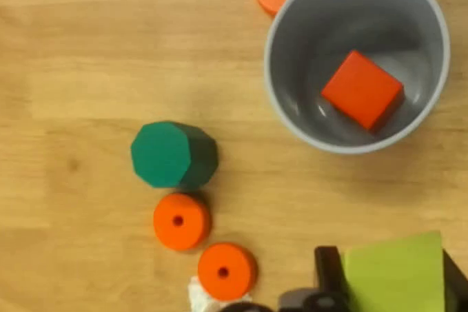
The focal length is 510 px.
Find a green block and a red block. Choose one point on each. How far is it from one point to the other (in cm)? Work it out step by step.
Green block: at (165, 155), depth ≈ 28.4 cm
Red block: at (362, 91), depth ≈ 25.6 cm
Offset in the image plane ≈ 11.0 cm
Depth offset = 28.4 - 25.6 = 2.8 cm
Straight-line distance = √(offset in the image plane² + depth offset²) = √(11.0² + 2.8²) = 11.4 cm
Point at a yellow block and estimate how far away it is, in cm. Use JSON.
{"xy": [399, 288], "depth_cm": 14.1}
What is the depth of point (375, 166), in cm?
29.2
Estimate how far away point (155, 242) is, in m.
0.333
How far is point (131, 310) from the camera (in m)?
0.343
